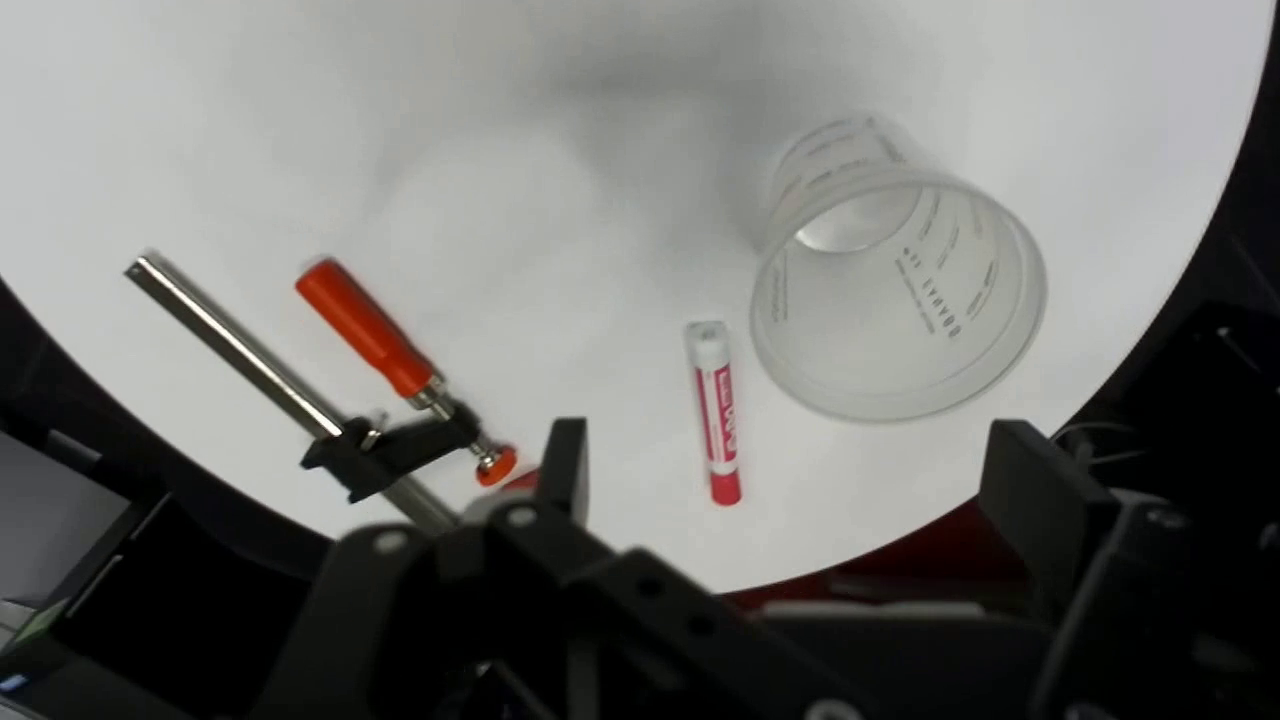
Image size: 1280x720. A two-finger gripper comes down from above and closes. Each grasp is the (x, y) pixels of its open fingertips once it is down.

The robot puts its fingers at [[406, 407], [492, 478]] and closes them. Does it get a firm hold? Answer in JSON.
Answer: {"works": true}

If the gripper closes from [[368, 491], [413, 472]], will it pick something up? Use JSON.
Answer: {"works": false, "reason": "slips"}

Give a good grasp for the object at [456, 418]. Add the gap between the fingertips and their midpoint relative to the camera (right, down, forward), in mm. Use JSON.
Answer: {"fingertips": [[347, 394], [435, 473]], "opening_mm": 72, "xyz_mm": [-149, 43, 433]}

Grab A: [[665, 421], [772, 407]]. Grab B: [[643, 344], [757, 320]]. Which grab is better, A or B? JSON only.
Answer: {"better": "A", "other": "off_balance"}

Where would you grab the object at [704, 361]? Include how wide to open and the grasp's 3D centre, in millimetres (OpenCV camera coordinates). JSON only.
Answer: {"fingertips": [[685, 416], [752, 412]], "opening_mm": 37, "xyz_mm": [40, 29, 407]}

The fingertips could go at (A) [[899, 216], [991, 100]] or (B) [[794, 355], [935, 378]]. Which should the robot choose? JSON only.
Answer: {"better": "A", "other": "finger_hits_object"}

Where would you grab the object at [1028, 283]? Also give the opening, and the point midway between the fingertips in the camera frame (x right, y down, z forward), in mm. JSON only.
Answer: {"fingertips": [[888, 211], [953, 103]], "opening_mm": 41, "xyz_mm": [95, -70, 255]}

